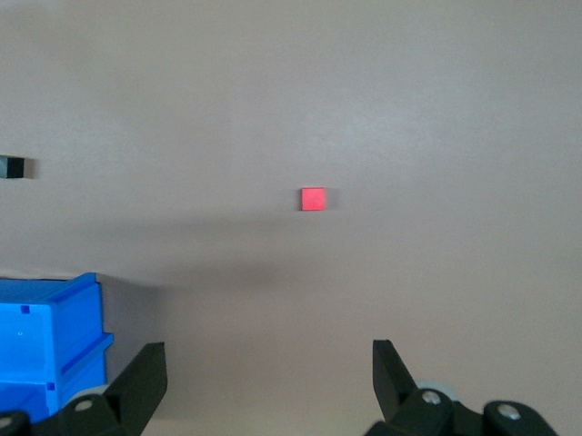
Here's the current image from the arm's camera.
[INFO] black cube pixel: (12, 166)
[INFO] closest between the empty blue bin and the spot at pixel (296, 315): The empty blue bin
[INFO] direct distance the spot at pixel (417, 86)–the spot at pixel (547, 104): 20 cm
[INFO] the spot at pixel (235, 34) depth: 56 cm
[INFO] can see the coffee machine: No
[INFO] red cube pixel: (313, 199)
